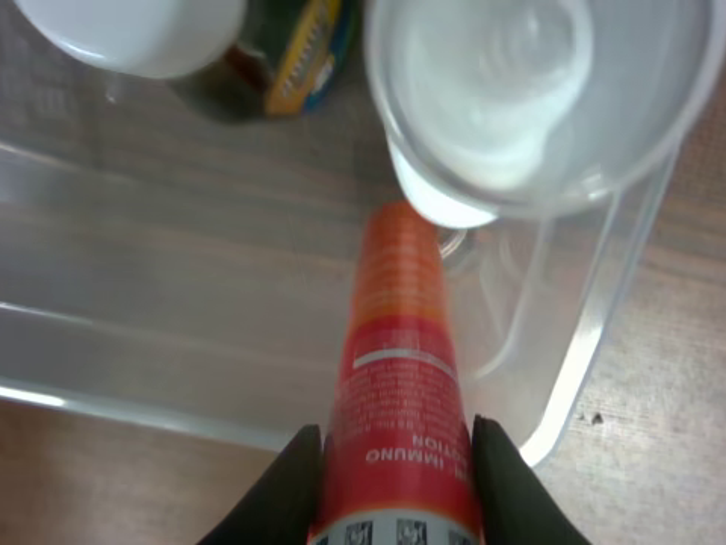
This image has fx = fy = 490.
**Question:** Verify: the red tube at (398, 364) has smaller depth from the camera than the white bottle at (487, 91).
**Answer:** no

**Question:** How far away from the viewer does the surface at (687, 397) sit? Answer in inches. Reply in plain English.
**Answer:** The range from the camera to the surface at (687, 397) is 8.3 in.

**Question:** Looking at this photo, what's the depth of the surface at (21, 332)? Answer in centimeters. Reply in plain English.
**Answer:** From where the picture was taken, the surface at (21, 332) is about 24.3 cm away.

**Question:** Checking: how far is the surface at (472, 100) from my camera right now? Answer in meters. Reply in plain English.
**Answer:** Measured from the camera, the surface at (472, 100) is 0.071 m away.

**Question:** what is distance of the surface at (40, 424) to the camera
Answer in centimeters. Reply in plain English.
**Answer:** The depth of the surface at (40, 424) is 26.4 cm.

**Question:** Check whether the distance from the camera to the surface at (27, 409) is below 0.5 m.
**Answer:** yes

